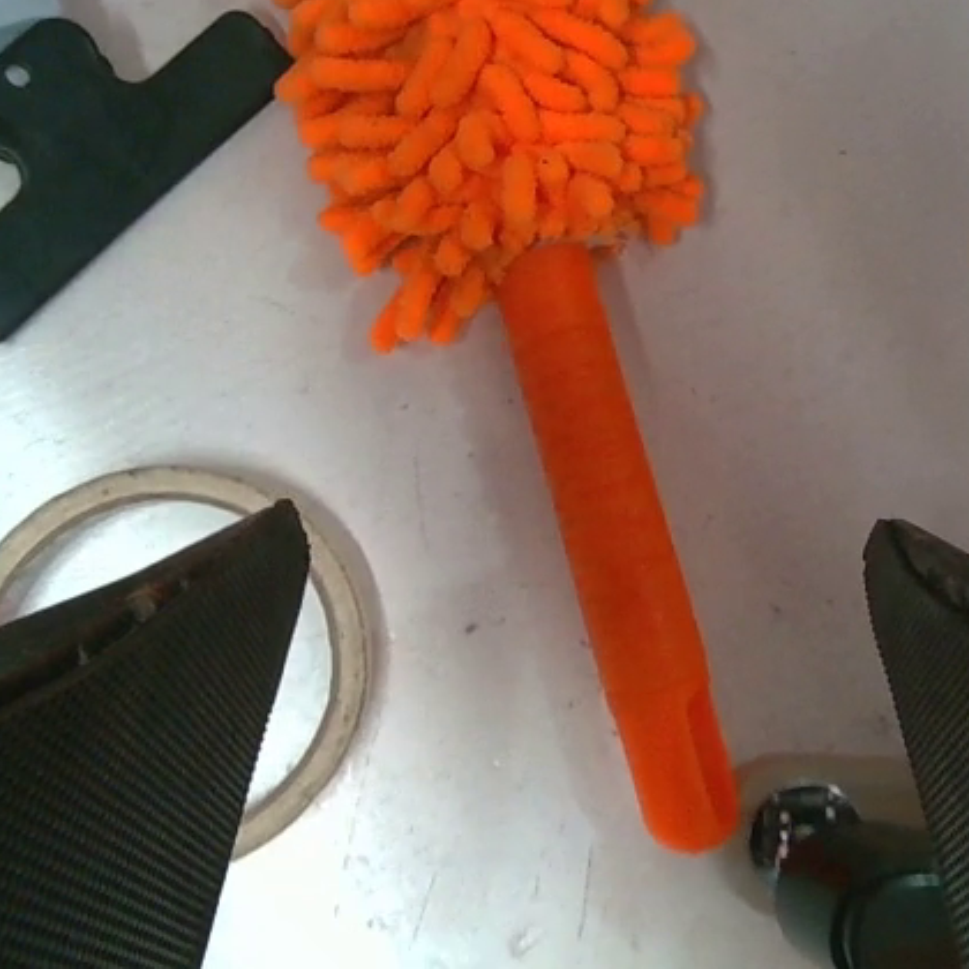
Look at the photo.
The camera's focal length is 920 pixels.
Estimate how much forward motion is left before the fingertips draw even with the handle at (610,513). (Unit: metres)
0.032 m
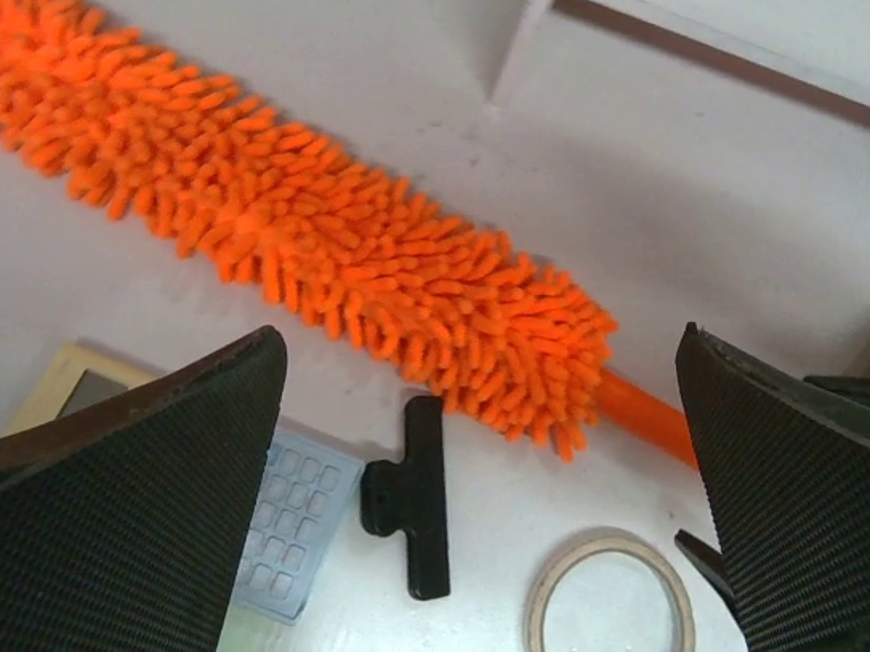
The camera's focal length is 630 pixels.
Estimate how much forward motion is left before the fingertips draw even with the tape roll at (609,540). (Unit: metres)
0.021 m
